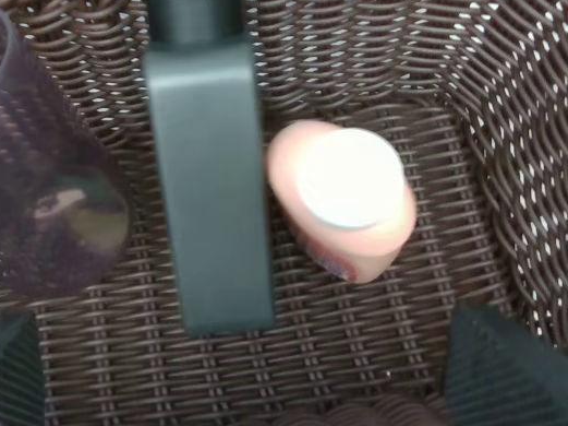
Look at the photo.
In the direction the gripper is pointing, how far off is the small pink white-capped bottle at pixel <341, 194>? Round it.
7 cm more.

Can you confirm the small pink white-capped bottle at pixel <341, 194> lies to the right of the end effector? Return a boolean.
true

